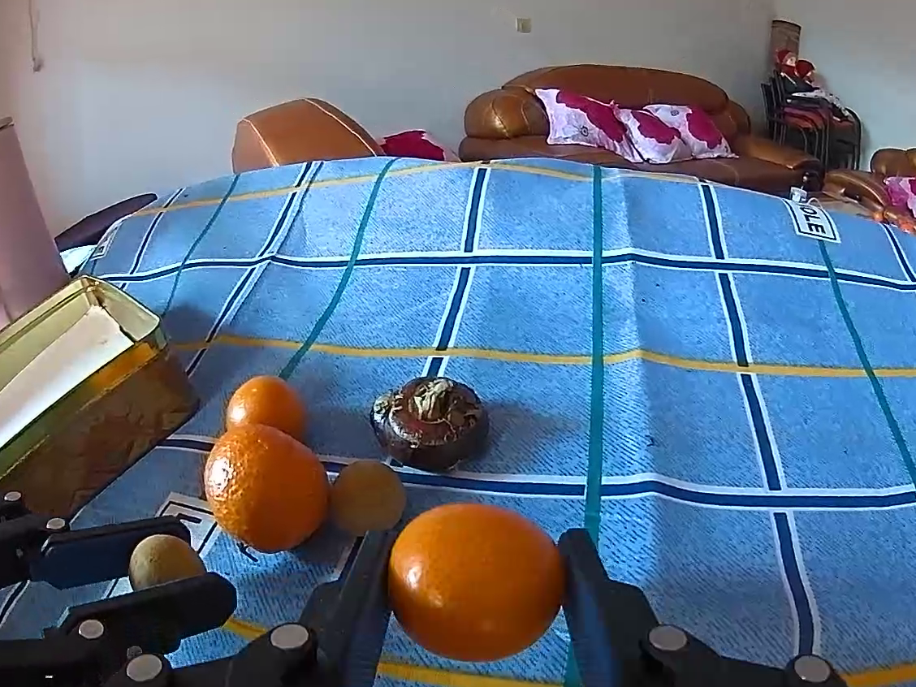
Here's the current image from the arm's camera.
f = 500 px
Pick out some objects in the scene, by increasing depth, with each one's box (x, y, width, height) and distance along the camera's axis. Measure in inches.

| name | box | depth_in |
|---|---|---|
| dark brown water chestnut | [370, 377, 119, 95] | 7.2 |
| brown leather sofa | [231, 98, 152, 75] | 44.8 |
| black chair | [55, 192, 103, 61] | 59.9 |
| pink and white pillow | [380, 129, 80, 33] | 70.6 |
| pink and white pillow | [534, 89, 109, 73] | 78.4 |
| pink and white pillow | [616, 107, 77, 57] | 80.8 |
| brown leather sofa | [459, 64, 364, 131] | 83.6 |
| pink and white pillow | [643, 104, 94, 55] | 87.8 |

